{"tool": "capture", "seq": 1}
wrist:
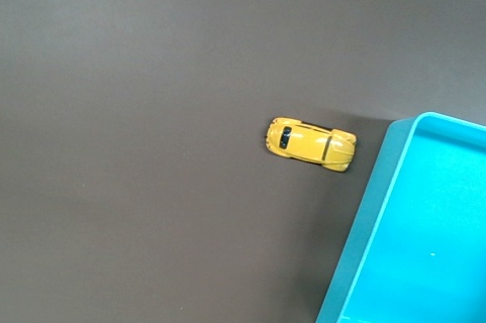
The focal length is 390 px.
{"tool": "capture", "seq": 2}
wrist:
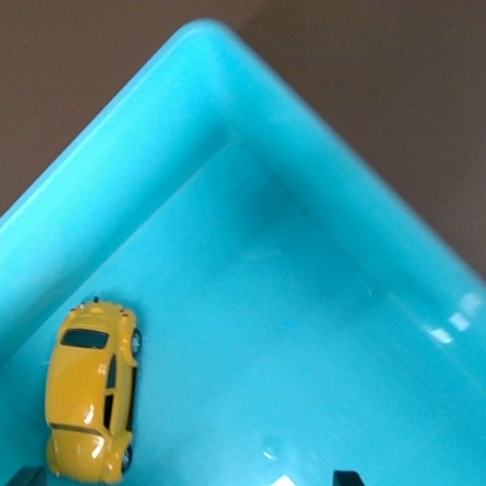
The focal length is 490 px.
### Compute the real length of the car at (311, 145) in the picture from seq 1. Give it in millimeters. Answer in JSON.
{"result_mm": 109}

